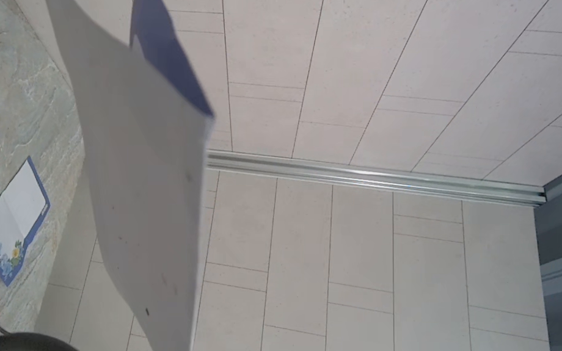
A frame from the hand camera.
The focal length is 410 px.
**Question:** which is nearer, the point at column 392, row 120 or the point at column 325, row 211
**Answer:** The point at column 392, row 120 is nearer the lens.

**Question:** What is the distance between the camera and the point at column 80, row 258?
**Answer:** It's 80.3 cm away.

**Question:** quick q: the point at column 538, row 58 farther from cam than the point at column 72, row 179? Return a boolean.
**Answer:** False

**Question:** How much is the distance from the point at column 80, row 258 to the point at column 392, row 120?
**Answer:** The distance is about 65.8 cm.

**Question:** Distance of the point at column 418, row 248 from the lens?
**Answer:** Roughly 87.5 cm.

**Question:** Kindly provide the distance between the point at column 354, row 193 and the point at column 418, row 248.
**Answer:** Somewhere around 15.0 cm.

